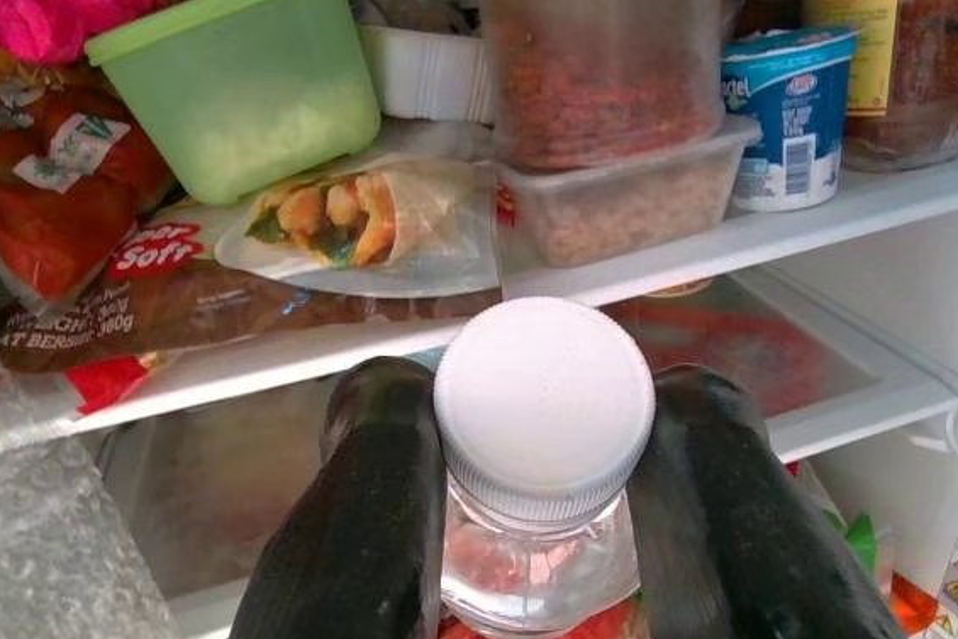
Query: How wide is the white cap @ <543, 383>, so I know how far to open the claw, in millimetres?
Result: 28 mm
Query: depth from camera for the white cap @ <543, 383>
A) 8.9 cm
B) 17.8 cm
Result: A)
